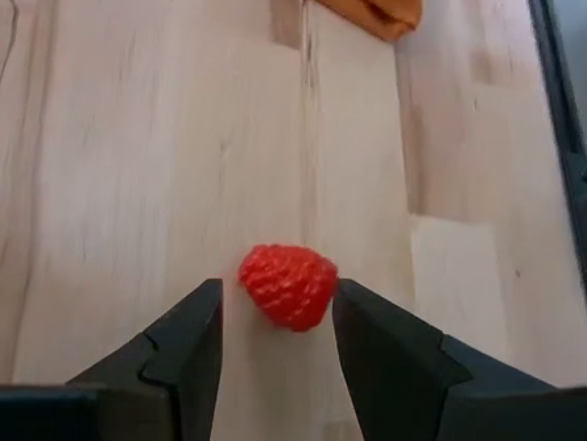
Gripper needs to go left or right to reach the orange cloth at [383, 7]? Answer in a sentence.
Horizontally, the orange cloth at [383, 7] is offset from the gripper to the right.
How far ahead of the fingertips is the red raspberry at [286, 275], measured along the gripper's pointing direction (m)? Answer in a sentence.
The along-axis distance from the fingertips to the red raspberry at [286, 275] works out to 0.006 m.
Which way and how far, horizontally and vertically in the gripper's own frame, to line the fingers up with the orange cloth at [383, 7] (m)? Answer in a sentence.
To line the gripper up with the orange cloth at [383, 7] in its own frame, it should move 0.044 m to the right and 0.080 m up.
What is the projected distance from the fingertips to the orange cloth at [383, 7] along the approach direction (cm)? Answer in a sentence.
The orange cloth at [383, 7] lies ahead of the gripper tips, along the gripper axis, by 9.2 cm.
